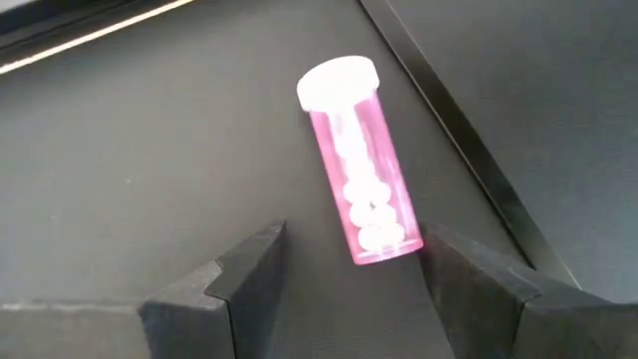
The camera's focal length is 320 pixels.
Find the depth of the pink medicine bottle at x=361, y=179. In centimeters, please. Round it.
10 centimeters, roughly.
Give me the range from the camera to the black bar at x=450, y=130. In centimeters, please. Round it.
12 centimeters or so.
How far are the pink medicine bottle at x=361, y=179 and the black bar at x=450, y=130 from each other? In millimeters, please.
It's about 48 millimeters.
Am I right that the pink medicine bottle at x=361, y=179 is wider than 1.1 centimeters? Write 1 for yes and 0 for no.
1
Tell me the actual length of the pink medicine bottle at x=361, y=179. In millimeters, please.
About 66 millimeters.
